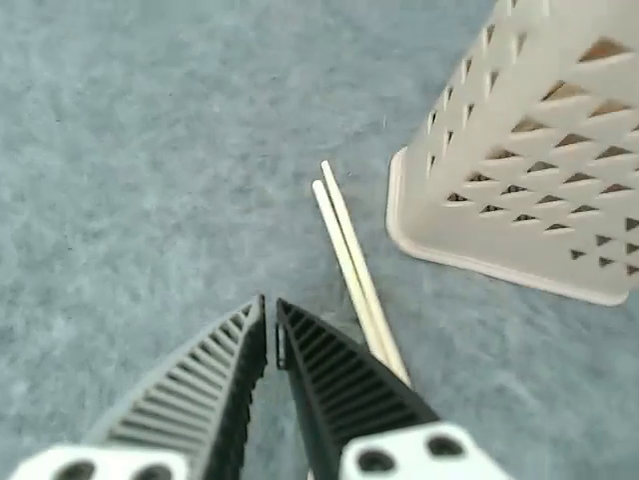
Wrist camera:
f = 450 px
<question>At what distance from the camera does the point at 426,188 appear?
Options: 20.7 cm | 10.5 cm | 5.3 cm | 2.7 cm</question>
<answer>20.7 cm</answer>
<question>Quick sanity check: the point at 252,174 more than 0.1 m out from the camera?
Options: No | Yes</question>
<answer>Yes</answer>
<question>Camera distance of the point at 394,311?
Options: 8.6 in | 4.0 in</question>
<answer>8.6 in</answer>
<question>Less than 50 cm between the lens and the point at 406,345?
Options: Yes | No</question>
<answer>Yes</answer>
